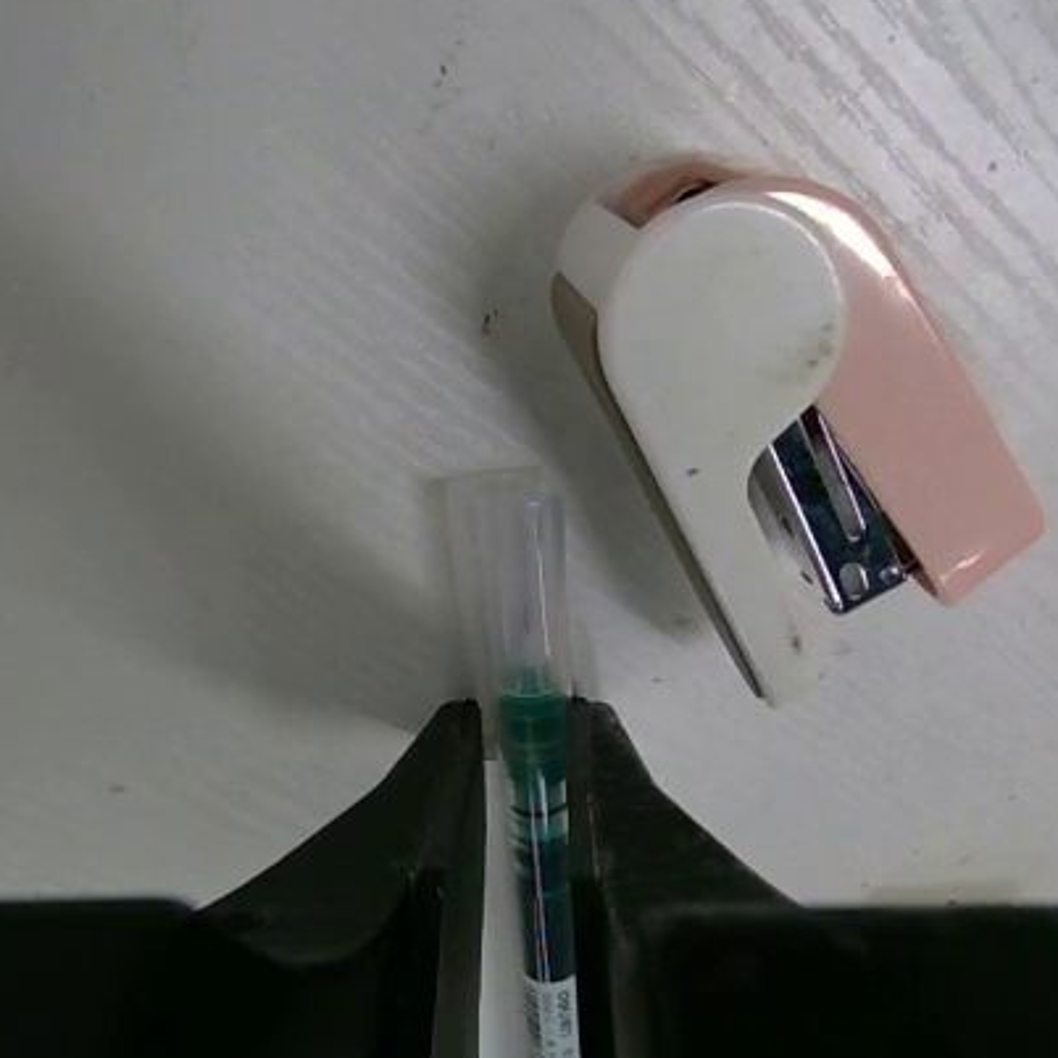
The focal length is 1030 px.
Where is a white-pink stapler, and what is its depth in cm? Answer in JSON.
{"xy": [785, 393], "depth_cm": 10.5}
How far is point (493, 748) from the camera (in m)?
0.149
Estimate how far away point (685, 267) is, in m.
0.097
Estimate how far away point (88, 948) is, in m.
0.034
